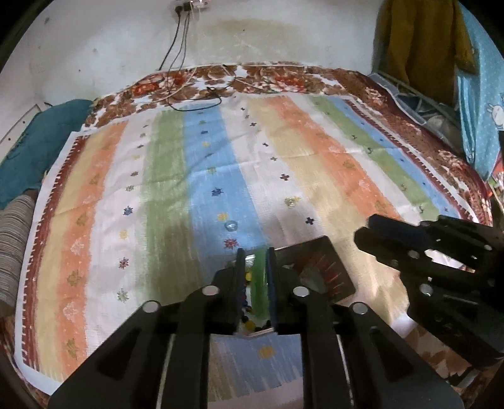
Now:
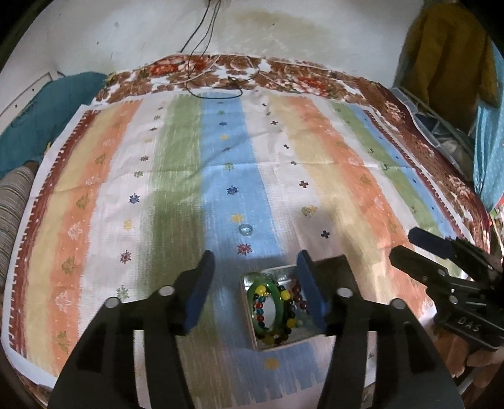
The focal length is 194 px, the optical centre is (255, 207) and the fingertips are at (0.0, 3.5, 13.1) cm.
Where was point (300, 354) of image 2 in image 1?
[294, 340]
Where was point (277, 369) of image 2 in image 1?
[273, 357]
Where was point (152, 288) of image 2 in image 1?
[149, 289]
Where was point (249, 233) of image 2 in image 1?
[234, 228]
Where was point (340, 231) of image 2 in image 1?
[326, 216]
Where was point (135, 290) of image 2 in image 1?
[134, 291]
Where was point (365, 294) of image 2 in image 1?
[357, 274]
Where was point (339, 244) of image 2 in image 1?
[325, 228]
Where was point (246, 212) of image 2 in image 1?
[231, 210]
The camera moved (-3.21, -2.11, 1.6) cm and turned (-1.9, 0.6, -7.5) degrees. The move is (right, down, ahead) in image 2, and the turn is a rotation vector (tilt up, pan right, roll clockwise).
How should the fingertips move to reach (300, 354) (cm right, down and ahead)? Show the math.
In image 1: (294, 340)
Lens distortion: too large to triangulate
Depth by eye ≈ 19.7 cm
Right of the camera ≈ 6.0 cm
Down from the camera ≈ 19.4 cm
From the fingertips = (right, down, depth) − fingertips = (6.0, 19.4, 19.7) − (0.0, 3.5, 13.1) = (6.0, 15.9, 6.6) cm
Would closing now pinch that exact spot? no
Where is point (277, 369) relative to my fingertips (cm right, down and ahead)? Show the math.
In image 1: (273, 357)
Lens distortion: too large to triangulate
Depth by eye ≈ 18.1 cm
Right of the camera ≈ 2.8 cm
Down from the camera ≈ 20.5 cm
From the fingertips = (right, down, depth) − fingertips = (2.8, 20.5, 18.1) − (0.0, 3.5, 13.1) = (2.8, 17.0, 5.0) cm
Would closing now pinch that exact spot? no
